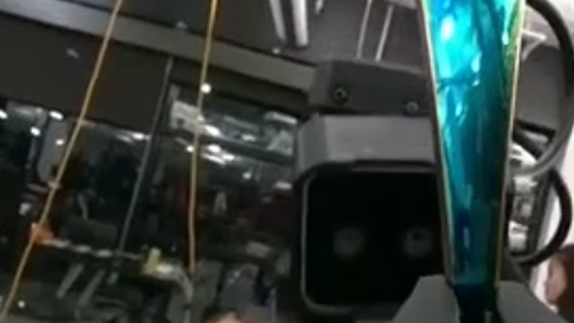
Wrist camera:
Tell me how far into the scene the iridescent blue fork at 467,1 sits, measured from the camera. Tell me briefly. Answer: About 0.3 feet.
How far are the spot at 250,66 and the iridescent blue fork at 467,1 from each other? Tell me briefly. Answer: ~16.4 feet
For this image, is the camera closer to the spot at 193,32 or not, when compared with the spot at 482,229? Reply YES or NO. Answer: NO
